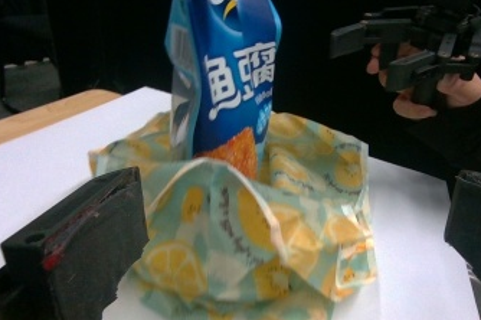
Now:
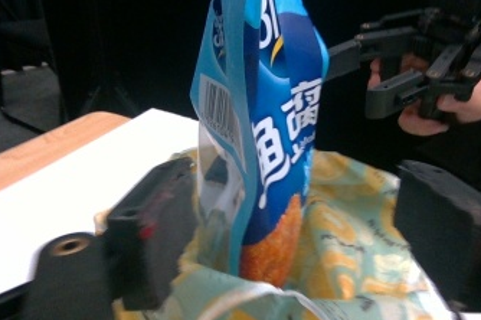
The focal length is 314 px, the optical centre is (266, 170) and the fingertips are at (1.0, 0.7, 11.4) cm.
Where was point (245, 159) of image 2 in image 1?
[198, 79]
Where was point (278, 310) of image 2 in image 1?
[214, 176]
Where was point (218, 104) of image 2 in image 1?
[183, 44]
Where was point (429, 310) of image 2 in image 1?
[348, 215]
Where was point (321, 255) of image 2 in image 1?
[272, 184]
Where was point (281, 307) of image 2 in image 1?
[216, 174]
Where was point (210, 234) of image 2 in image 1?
[176, 155]
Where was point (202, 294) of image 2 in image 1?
[163, 179]
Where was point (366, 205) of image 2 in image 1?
[324, 162]
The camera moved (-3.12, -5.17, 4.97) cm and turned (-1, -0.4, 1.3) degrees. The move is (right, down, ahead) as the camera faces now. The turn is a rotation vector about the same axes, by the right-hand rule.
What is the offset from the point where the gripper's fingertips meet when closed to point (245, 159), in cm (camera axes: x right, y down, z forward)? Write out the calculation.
Match in image 1: (198, 79)
Lens distortion: small
Corrected for the turn = (198, 79) rotated by (1, 0.4, -1.3) degrees = (198, 75)
Parallax in y = 75 - 159 = -84 px
Pixels from centre = 75 - 170 = -95 px
Depth = (focal length × move down - pixels from centre × move ahead) / parallax = (314 × (-5.17) - (-95) × 4.97) / (-84) = (-1623.38 - (-472.15)) / (-84) = -1151.23 / (-84) = 13.7 cm
Right of the camera = (x - centre x) × depth / focal length = (245 - 266) × 13.7 / 314 = -0.9 cm
Down from the camera = (y - centre y) × depth / focal length = (159 - 170) × 13.7 / 314 = -0.5 cm
From the fingertips = (right, down, depth) - fingertips = (-0.9, -0.5, 13.7) - (1.0, 0.7, 11.4) = (-1.9, -1.2, 2.3) cm
Between the fingers? no
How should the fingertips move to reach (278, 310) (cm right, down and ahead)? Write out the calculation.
Match in image 1: (214, 176)
Lens distortion: small
Corrected for the turn = (214, 176) rotated by (1, 0.4, -1.3) degrees = (216, 172)
Parallax in y = 172 - 310 = -138 px
Pixels from centre = 172 - 170 = 2 px
Depth = (focal length × move down - pixels from centre × move ahead) / parallax = (314 × (-5.17) - 2 × 4.97) / (-138) = (-1623.38 - 9.94) / (-138) = -1633.32 / (-138) = 11.8 cm
Right of the camera = (x - centre x) × depth / focal length = (278 - 266) × 11.8 / 314 = 0.5 cm
Down from the camera = (y - centre y) × depth / focal length = (310 - 170) × 11.8 / 314 = 5.3 cm
From the fingertips = (right, down, depth) - fingertips = (0.5, 5.3, 11.8) - (1.0, 0.7, 11.4) = (-0.5, 4.6, 0.4) cm
Between the fingers? no
